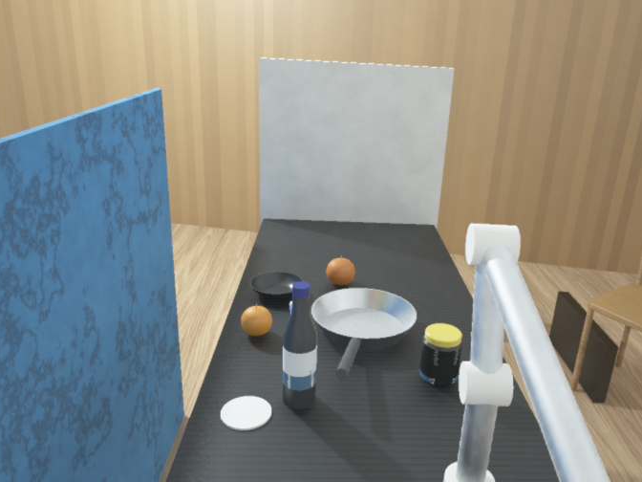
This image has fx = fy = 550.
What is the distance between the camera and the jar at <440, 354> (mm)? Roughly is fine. 1035
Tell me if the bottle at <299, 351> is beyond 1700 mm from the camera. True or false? false
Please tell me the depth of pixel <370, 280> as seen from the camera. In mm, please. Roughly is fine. 1515
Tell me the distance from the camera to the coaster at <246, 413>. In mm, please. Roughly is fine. 976
